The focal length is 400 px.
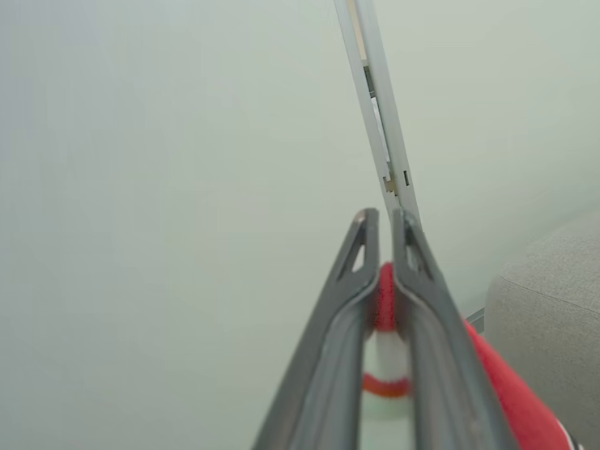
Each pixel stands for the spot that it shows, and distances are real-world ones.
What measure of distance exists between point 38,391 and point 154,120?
0.458 m

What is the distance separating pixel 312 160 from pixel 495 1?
24.21 inches

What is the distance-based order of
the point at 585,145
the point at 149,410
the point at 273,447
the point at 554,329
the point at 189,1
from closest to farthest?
1. the point at 273,447
2. the point at 554,329
3. the point at 189,1
4. the point at 149,410
5. the point at 585,145

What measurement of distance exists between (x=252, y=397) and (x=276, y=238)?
1.025 ft

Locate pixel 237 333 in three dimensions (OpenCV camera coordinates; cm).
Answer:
(-11.2, 20.2, 78.2)

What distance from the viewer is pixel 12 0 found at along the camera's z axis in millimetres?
594

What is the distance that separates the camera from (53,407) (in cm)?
69.8

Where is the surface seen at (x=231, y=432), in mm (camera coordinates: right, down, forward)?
(-125, 394, 803)

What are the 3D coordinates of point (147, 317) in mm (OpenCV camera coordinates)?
(-250, 154, 726)

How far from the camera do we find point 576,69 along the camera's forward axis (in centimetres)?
98.3

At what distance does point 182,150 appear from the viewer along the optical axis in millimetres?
706

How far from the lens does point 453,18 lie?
83.4 cm

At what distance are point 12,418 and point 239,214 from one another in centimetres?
46.0

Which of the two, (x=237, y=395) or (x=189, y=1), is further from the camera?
(x=237, y=395)

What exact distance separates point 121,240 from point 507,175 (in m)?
0.869

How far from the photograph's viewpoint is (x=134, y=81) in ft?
2.181

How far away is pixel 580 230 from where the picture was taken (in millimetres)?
616

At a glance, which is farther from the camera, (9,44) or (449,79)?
(449,79)

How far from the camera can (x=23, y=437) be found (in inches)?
27.17

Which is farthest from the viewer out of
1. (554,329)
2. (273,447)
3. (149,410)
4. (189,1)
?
(149,410)

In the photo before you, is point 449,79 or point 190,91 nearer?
point 190,91

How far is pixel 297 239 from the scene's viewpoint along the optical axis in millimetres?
796

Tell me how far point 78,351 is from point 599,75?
1429 millimetres
